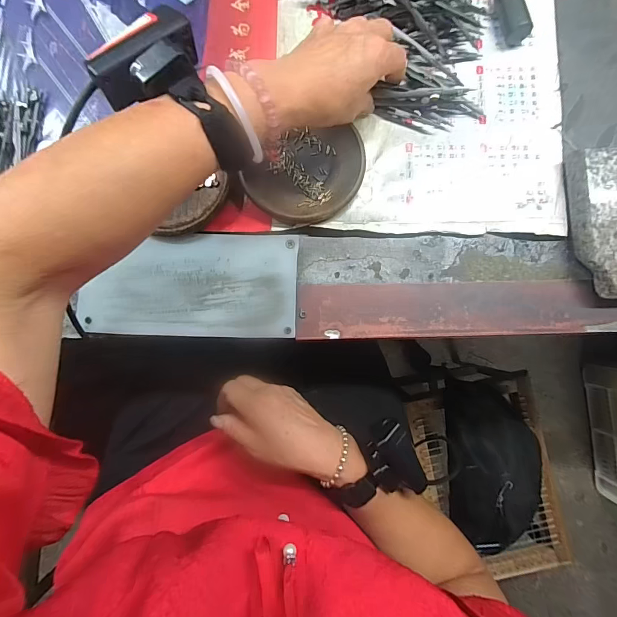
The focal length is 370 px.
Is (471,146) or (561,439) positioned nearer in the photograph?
(471,146)

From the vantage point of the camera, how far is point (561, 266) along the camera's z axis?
0.34 m

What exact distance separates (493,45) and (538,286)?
24.2cm

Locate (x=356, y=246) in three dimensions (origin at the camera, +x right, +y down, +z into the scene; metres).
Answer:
(0.046, -0.059, 0.340)

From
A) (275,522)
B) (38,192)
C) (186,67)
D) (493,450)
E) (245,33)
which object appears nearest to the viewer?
(38,192)

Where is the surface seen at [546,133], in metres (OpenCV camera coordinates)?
(0.229, -0.168, 0.340)

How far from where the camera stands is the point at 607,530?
37.94 inches

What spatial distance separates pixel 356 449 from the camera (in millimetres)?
357

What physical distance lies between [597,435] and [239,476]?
3.266ft

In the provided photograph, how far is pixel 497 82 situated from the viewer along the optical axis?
0.35 meters

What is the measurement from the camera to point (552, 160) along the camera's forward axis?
1.107ft

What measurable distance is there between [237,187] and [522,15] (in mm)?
311

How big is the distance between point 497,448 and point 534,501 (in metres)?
0.14

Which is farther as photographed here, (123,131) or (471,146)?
(471,146)

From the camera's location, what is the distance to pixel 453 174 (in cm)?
34.0

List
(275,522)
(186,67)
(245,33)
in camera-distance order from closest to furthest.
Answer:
(186,67) → (275,522) → (245,33)

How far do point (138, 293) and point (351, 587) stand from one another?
29.1 cm

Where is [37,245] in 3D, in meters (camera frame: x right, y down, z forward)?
(-0.137, -0.033, 0.186)

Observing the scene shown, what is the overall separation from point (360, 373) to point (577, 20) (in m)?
0.51

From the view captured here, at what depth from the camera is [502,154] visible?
341mm

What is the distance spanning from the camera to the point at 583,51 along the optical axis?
34.7 centimetres

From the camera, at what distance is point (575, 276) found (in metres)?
0.34

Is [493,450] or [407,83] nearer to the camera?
[407,83]
